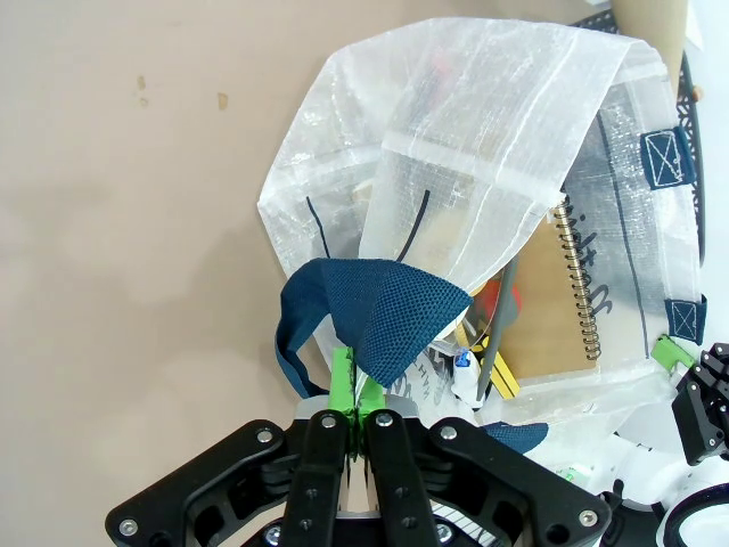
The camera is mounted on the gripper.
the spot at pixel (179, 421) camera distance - 10.5 in
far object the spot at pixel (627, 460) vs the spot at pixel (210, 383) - the spot at pixel (627, 460)
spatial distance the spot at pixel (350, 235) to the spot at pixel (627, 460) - 26.8 in
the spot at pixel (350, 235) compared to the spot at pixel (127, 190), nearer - the spot at pixel (127, 190)
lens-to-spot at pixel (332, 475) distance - 3.4 in
